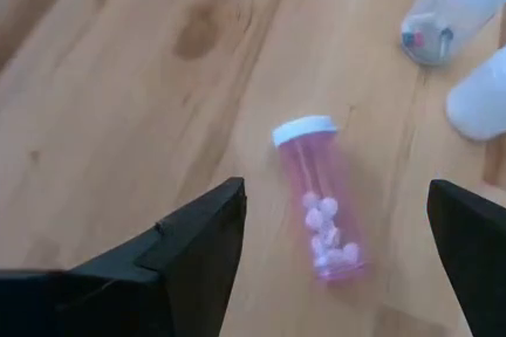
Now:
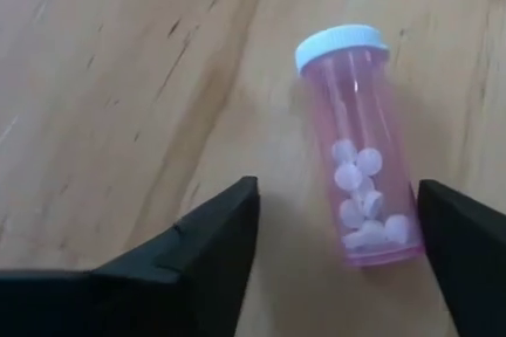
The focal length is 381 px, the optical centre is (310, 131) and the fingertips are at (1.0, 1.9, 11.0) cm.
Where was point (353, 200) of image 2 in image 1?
[320, 234]
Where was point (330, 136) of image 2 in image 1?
[301, 190]
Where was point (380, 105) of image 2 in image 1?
[330, 169]
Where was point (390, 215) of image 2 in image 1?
[346, 243]
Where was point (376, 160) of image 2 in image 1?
[333, 206]
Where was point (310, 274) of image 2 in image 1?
[287, 289]
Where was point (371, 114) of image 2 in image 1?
[325, 175]
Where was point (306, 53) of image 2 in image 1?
[281, 135]
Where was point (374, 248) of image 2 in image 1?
[336, 267]
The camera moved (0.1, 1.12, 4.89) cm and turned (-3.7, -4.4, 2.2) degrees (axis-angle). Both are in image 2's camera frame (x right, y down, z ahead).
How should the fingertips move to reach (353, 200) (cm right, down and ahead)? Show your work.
In image 1: (320, 234)
Lens distortion: small
Without the rotation = (320, 234) rotated by (3.7, 4.4, -2.2) degrees = (352, 207)
Shift in y = 207 - 200 = 7 px, too small to triangulate
Depth by eye ≈ 10.3 cm
Right of the camera = (x - centre x) · depth / focal length = (353 - 310) · 10.3 / 381 = 1.2 cm
Down from the camera = (y - centre y) · depth / focal length = (200 - 131) · 10.3 / 381 = 1.9 cm
Offset = (right, down, depth) - fingertips = (1.2, 1.9, 10.3) - (1.0, 1.9, 11.0) = (0.2, 0.0, -0.7) cm
Between the fingers? yes
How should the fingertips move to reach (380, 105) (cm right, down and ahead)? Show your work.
In image 1: (330, 169)
Lens distortion: small
Without the rotation = (330, 169) rotated by (3.7, 4.4, -2.2) degrees = (360, 143)
Shift in y = 143 - 105 = 38 px
Pixels from centre = 143 - 131 = 12 px
Depth = (focal length · move down - pixels from centre · move ahead) / shift = (381 · 1.12 - 12 · 4.89) / 38 = (426.72 - 58.68) / 38 = 368.04 / 38 = 9.7 cm
Right of the camera = (x - centre x) · depth / focal length = (380 - 310) · 9.7 / 381 = 1.8 cm
Down from the camera = (y - centre y) · depth / focal length = (105 - 131) · 9.7 / 381 = -0.7 cm
Offset = (right, down, depth) - fingertips = (1.8, -0.7, 9.7) - (1.0, 1.9, 11.0) = (0.8, -2.6, -1.3) cm
Between the fingers? no
